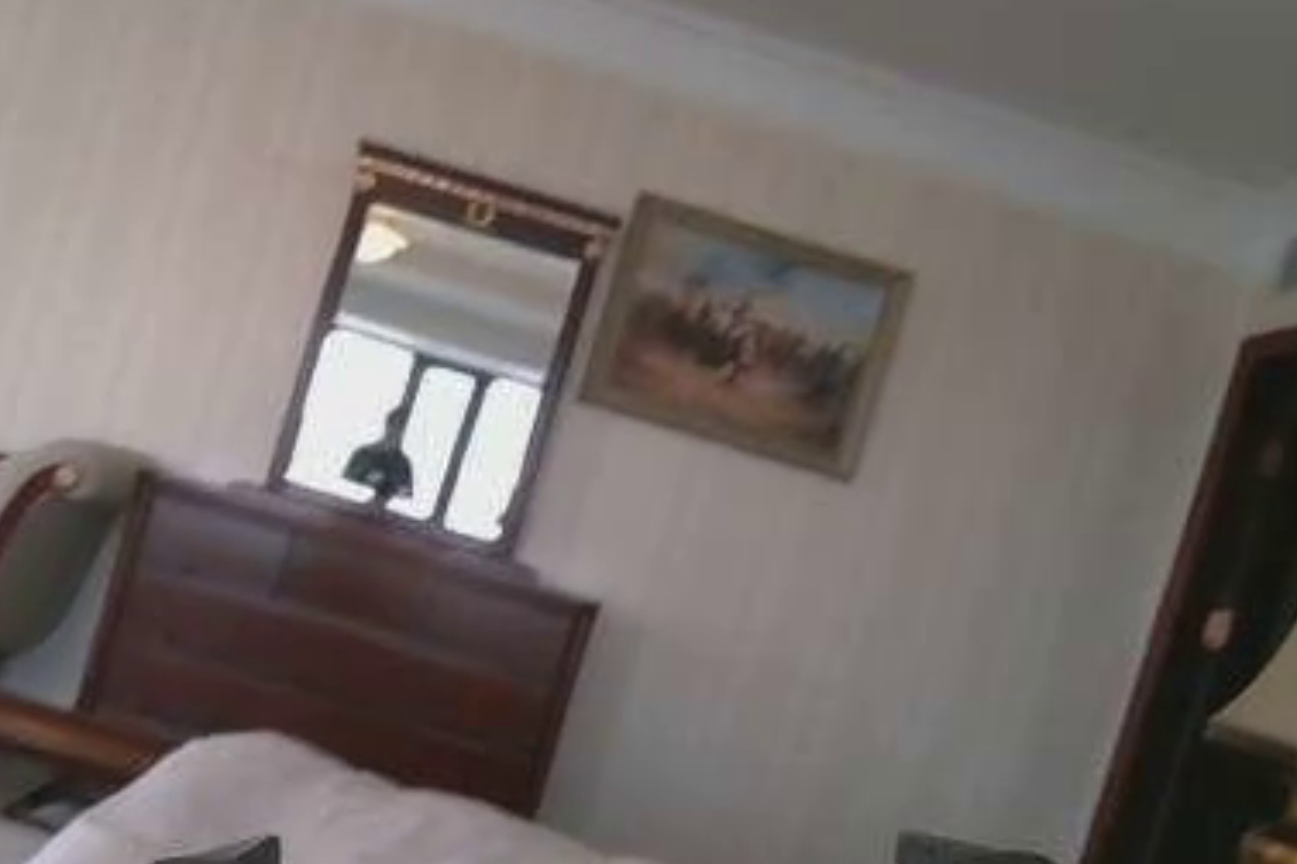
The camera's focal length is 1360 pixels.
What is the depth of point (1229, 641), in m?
3.572
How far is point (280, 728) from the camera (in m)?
3.258
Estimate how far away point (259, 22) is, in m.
3.681
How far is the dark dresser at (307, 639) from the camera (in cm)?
327.0
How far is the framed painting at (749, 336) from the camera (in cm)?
376.6
